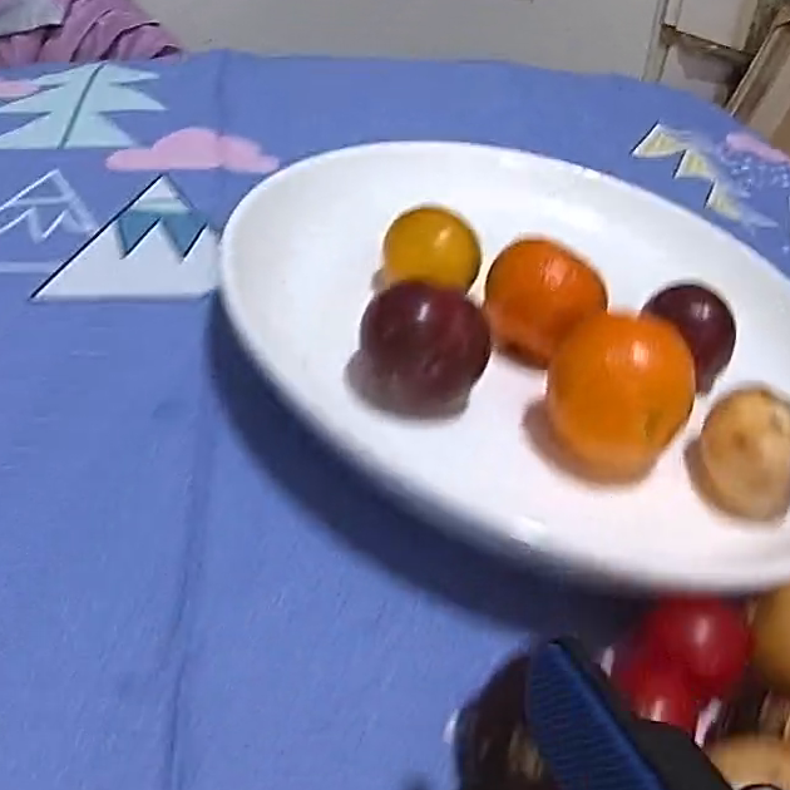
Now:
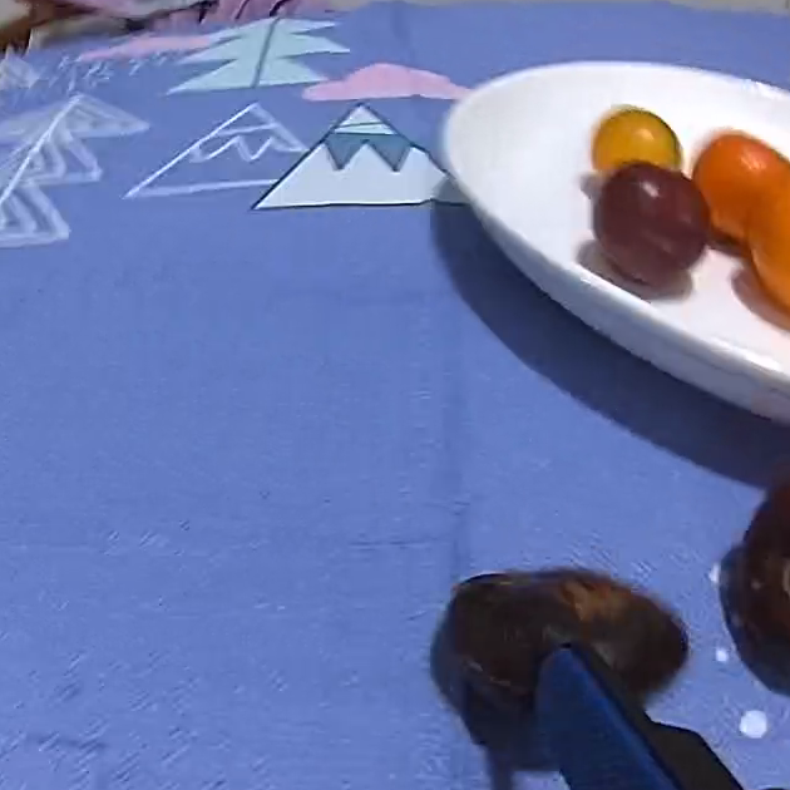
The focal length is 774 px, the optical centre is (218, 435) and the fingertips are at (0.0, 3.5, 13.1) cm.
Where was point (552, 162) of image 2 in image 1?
[345, 255]
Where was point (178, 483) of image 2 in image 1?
out of view
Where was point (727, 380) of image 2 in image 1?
[486, 538]
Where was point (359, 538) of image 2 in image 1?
[81, 683]
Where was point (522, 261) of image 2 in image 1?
[274, 394]
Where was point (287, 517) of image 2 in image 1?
[15, 655]
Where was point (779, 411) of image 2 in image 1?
[540, 568]
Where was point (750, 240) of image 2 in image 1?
[547, 354]
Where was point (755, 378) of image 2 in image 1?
[514, 539]
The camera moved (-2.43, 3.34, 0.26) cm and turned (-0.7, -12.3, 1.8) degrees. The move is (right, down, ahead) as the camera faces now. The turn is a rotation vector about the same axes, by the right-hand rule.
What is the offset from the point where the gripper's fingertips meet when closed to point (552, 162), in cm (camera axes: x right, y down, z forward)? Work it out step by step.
Match in image 1: (345, 255)
Lens distortion: too large to triangulate
Depth: about 27.7 cm
Right of the camera: about 13.5 cm
Down from the camera: about -11.0 cm
From the fingertips = (right, down, depth) - fingertips = (13.5, -11.0, 27.7) - (0.0, 3.5, 13.1) = (13.5, -14.5, 14.6) cm
Between the fingers? no
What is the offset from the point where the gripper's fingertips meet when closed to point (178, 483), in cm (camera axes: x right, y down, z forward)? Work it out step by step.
Match in image 1: out of view, so can't triangulate
Depth: about 19.7 cm
Right of the camera = (x - centre x) * depth / focal length = (178 - 218) * 19.7 / 774 = -1.0 cm
Down from the camera = (y - centre y) * depth / focal length = (483 - 435) * 19.7 / 774 = 1.2 cm
From the fingertips = (right, down, depth) - fingertips = (-1.0, 1.2, 19.7) - (0.0, 3.5, 13.1) = (-1.0, -2.3, 6.6) cm
Between the fingers? no
